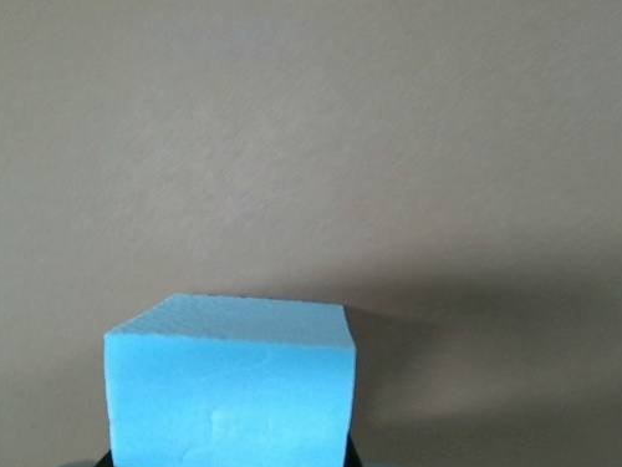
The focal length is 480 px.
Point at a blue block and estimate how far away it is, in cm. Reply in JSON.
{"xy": [229, 390], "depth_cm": 11.3}
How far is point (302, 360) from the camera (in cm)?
11.0
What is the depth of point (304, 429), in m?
0.11
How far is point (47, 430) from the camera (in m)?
0.18
